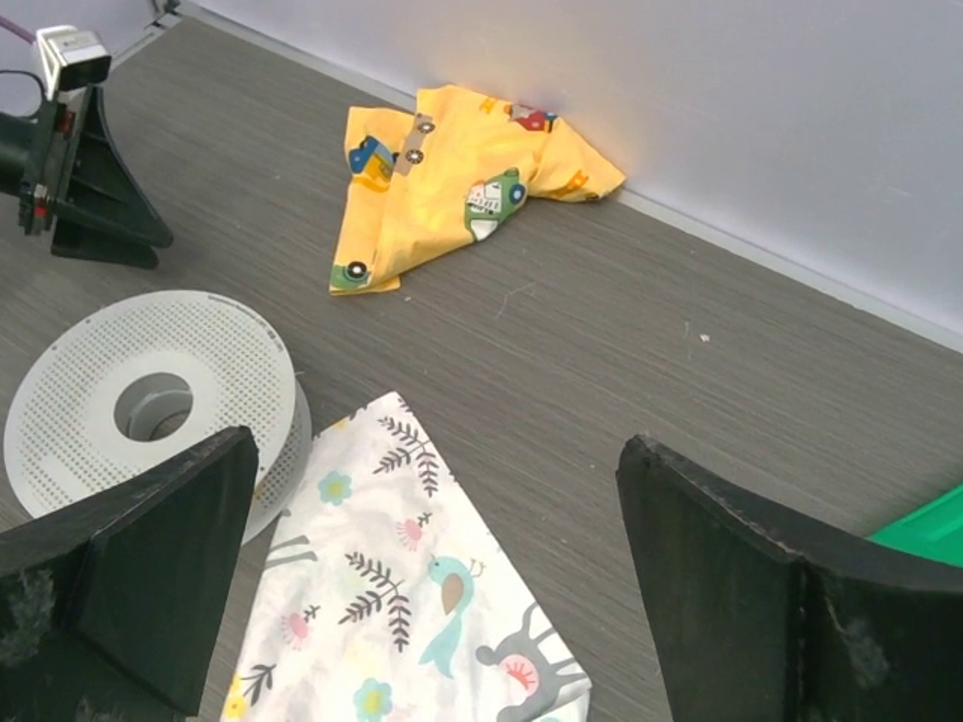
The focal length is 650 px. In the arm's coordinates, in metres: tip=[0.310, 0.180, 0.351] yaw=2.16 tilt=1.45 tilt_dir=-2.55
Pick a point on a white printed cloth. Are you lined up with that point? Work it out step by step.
White printed cloth: pixel (399, 630)
Where the gripper would land if lowered vertically: (432, 672)
Gap right in the picture ≈ -0.022 m
Gap up in the picture ≈ 0.026 m
Picture right, in the arm's axes = (cos(yaw), sin(yaw)) = (cos(2.16), sin(2.16)) = (-0.556, 0.831)
Picture up, in the arm's axes = (-sin(yaw), cos(yaw)) = (-0.831, -0.556)
Move = gap right × picture right + gap up × picture up = -0.022 × (-0.556, 0.831) + 0.026 × (-0.831, -0.556) = (-0.009, -0.033) m
Target = tip + move = (0.310, 0.180) + (-0.009, -0.033) = (0.301, 0.147) m
Distance to move = √((-0.009)² + (-0.033)²) = 0.034 m
Lined up (within 0.02 m)? 0.034 ≥ 0.02, so no
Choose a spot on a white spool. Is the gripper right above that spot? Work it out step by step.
White spool: pixel (173, 360)
Where the gripper would land if lowered vertically: (432, 672)
Gap right in the picture ≈ -0.181 m
Gap up in the picture ≈ 0.185 m
Picture right, in the arm's axes = (cos(yaw), sin(yaw)) = (cos(2.16), sin(2.16)) = (-0.556, 0.831)
Picture up, in the arm's axes = (-sin(yaw), cos(yaw)) = (-0.831, -0.556)
Move = gap right × picture right + gap up × picture up = -0.181 × (-0.556, 0.831) + 0.185 × (-0.831, -0.556) = (-0.053, -0.253) m
Target = tip + move = (0.310, 0.180) + (-0.053, -0.253) = (0.257, -0.073) m
Distance to move = √((-0.053)² + (-0.253)²) = 0.258 m
Lined up (within 0.02 m)? 0.258 ≥ 0.02, so no
